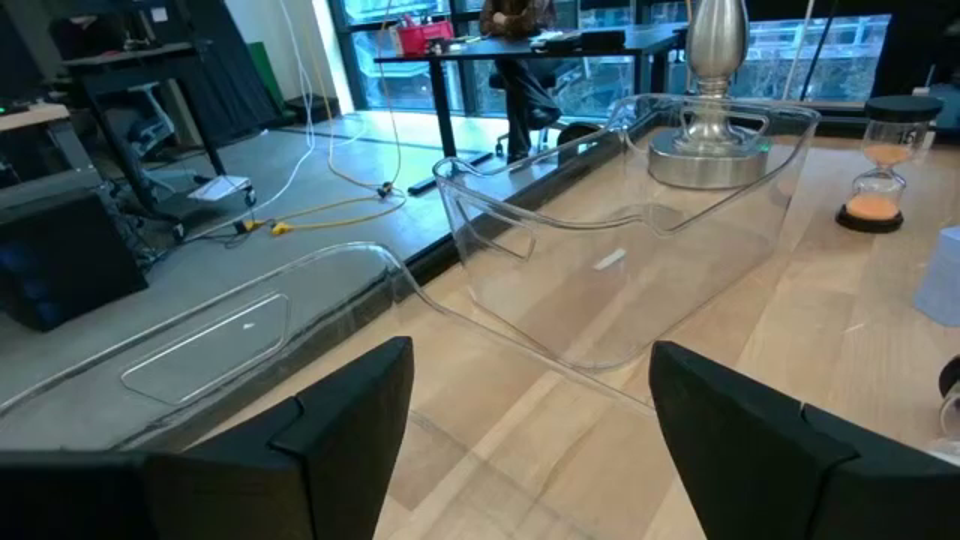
What lateral and vertical jog brings the TCP onto the line toward the black cap @ <905, 110>? Answer in meters. Answer: right 0.300 metres, up 0.049 metres
Is the gripper going to be short of the black cap @ <905, 110> even after moving 0.1 metres in the direction it points? Answer: yes
